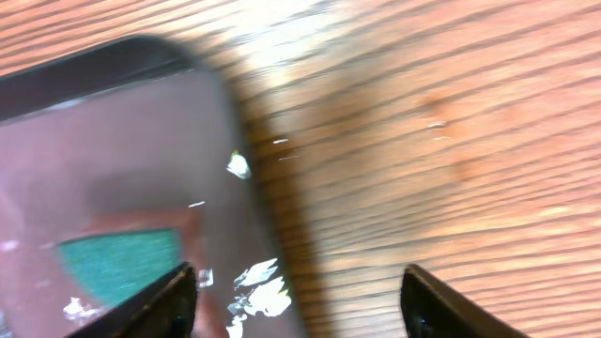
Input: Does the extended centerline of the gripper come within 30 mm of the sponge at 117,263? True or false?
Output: False.
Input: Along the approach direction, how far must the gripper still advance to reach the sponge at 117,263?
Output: 25 mm.
